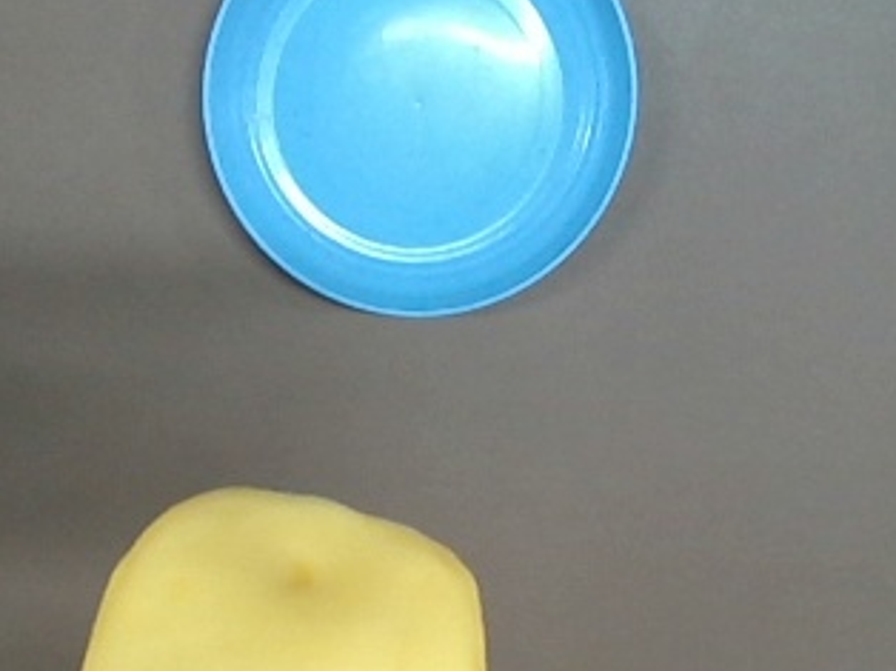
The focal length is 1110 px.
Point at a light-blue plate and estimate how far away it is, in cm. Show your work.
Location: (420, 89)
Edges: (204, 94), (634, 94)
Size in the image = 634 - 204 = 430 px
True size: about 19.6 cm
Depth = focal length * true size / size in the image = 1110 * 19.6 / 430 = 50.6 cm
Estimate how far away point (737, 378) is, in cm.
54.8
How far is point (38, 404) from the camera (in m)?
0.558
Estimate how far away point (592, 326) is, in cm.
54.3
